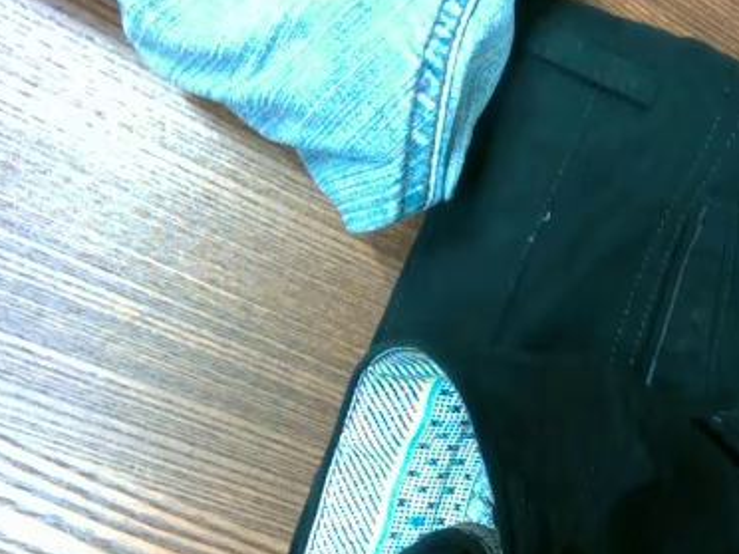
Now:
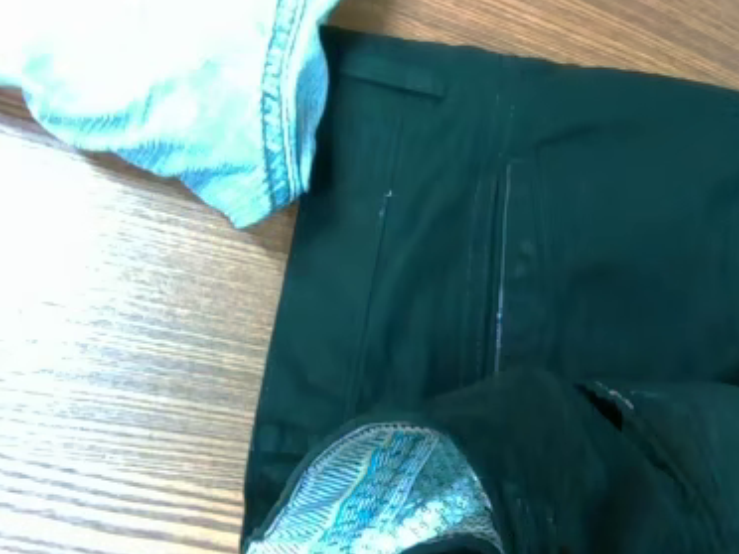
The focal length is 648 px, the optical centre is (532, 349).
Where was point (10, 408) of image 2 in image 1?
[35, 387]
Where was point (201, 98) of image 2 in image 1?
[341, 54]
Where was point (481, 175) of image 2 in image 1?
[666, 212]
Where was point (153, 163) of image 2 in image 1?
[262, 123]
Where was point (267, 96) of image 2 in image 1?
[427, 67]
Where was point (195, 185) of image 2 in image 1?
[308, 160]
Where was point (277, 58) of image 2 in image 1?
[452, 17]
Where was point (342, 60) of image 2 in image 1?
[532, 31]
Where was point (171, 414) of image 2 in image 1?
[220, 431]
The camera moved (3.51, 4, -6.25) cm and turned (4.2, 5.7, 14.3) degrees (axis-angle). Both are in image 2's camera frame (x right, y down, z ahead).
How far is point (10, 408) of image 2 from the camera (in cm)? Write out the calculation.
Same point in image 1: (35, 387)
Lens distortion: small
Without the rotation = (35, 387) rotated by (-4.2, -5.7, -14.3) degrees = (-50, 583)
Parallax in y = 583 - 408 = 175 px
Pixels from centre = 583 - 349 = 234 px
Depth = (focal length * move down - pixels from centre * move ahead) / parallax = (648 * 4 - 234 * (-6.25)) / 175 = (2592 - (-1462.5)) / 175 = 4054.5 / 175 = 23.2 cm
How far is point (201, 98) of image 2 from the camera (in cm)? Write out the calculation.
Same point in image 1: (341, 54)
Lens distortion: small
Without the rotation = (341, 54) rotated by (-4.2, -5.7, -14.3) degrees = (213, 163)
Parallax in y = 163 - 98 = 65 px
Pixels from centre = 163 - 349 = -186 px
Depth = (focal length * move down - pixels from centre * move ahead) / parallax = (648 * 4 - (-186) * (-6.25)) / 65 = (2592 - 1162.5) / 65 = 1429.5 / 65 = 22.0 cm
